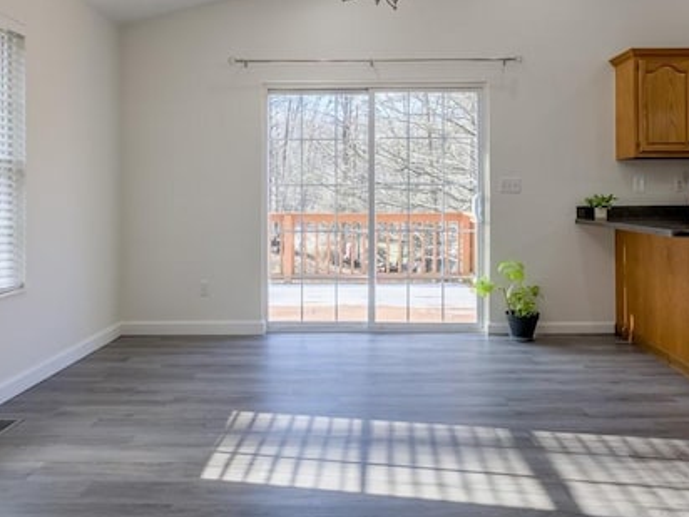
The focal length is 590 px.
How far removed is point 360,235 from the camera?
16.3ft

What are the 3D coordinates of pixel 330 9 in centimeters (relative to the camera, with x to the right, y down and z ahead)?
(-12, -203, 470)

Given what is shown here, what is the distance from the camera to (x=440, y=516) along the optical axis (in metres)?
2.09

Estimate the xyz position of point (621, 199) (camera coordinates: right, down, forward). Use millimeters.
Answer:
(2258, -477, 4665)

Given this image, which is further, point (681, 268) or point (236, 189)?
point (236, 189)

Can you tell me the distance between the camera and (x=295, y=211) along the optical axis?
16.4ft

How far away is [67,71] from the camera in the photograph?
4.07 m

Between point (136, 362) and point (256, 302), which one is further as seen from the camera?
point (256, 302)

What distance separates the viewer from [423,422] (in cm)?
297

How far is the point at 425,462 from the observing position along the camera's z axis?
2.52 metres

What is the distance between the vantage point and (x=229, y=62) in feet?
15.8

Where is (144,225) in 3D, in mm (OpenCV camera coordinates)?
(-1626, -286, 4988)

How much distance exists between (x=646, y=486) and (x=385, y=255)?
2989 mm

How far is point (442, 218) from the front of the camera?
4.91 meters

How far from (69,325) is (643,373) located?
3.80 meters

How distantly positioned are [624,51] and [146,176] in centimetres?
403

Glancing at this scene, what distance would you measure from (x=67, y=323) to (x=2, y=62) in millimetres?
1732

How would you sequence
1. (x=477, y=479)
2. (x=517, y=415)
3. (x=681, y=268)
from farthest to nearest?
(x=681, y=268)
(x=517, y=415)
(x=477, y=479)

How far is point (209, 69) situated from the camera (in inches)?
190

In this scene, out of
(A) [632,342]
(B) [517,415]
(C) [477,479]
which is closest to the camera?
(C) [477,479]

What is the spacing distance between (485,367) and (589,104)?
7.68ft

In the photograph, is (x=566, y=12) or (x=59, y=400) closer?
(x=59, y=400)

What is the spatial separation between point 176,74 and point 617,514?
4.34m
